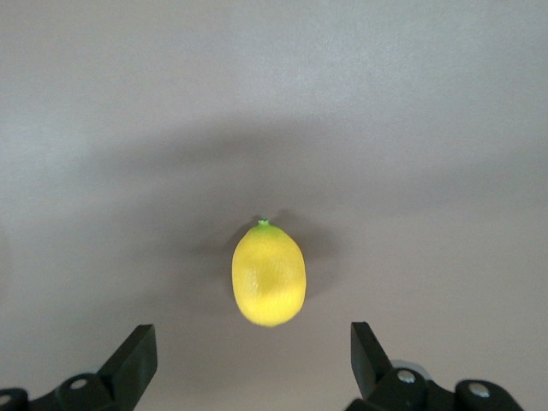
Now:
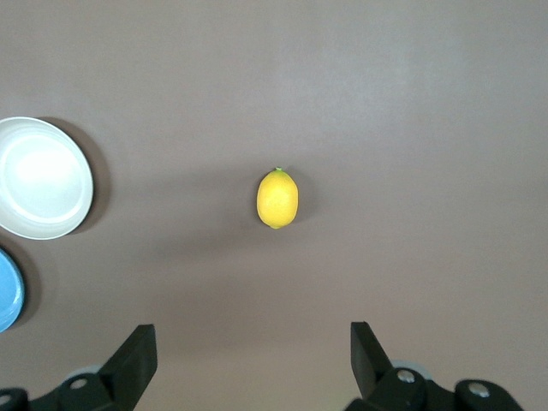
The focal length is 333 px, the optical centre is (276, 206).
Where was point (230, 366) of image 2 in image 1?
out of view
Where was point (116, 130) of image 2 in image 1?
out of view
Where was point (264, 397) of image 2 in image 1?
out of view
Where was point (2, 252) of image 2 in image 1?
out of view
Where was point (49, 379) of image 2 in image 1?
out of view
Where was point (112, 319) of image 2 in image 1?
out of view
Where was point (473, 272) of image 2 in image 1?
out of view
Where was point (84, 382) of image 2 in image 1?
on the gripper
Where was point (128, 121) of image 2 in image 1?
out of view
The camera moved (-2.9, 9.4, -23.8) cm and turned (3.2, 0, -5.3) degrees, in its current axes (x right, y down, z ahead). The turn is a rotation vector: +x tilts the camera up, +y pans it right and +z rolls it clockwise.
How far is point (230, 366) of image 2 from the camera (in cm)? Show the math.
Same point in image 1: out of view, so can't triangulate
Depth ≈ 60.7 cm
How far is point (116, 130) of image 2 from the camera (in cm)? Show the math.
Same point in image 1: out of view, so can't triangulate
Depth ≈ 51.8 cm
